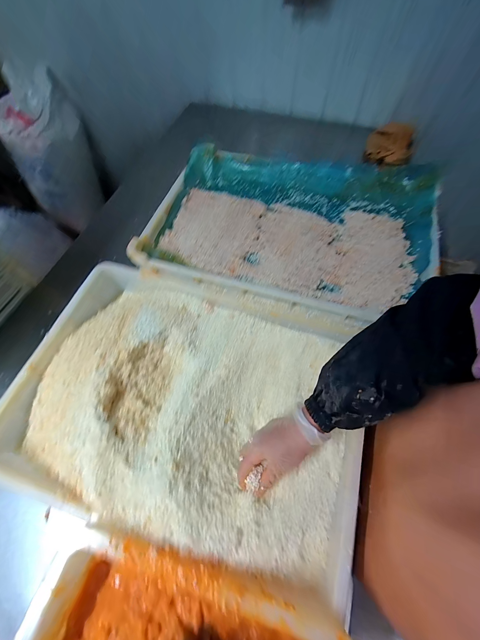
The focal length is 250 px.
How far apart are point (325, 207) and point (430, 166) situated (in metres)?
0.330

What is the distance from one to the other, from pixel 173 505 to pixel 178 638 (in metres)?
0.181

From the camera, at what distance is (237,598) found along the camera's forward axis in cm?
30.4

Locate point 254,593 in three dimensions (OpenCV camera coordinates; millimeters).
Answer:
(18, 340, 309)

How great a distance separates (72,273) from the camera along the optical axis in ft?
3.185

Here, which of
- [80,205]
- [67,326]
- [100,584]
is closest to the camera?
[100,584]

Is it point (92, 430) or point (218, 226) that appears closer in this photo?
point (92, 430)

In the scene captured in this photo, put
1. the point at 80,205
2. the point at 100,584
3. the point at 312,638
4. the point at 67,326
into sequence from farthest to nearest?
the point at 80,205, the point at 67,326, the point at 100,584, the point at 312,638

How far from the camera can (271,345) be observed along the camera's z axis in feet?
1.764

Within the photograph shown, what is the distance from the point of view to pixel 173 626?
355 mm

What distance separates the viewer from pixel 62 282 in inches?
37.14

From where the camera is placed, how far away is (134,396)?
17.95 inches

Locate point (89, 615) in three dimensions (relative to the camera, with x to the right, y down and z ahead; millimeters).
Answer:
(-217, 426, 359)

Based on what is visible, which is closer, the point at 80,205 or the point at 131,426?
the point at 131,426

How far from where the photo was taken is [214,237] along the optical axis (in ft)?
1.871

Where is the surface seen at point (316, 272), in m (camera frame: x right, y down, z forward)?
(0.168, -0.102, 0.541)

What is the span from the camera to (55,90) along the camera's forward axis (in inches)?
63.79

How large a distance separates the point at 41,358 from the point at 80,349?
0.080 m

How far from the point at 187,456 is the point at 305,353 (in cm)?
29.8

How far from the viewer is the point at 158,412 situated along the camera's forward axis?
462mm

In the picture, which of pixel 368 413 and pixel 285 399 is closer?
pixel 368 413

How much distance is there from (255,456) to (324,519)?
14.7 centimetres

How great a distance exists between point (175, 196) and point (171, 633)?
84.6 centimetres
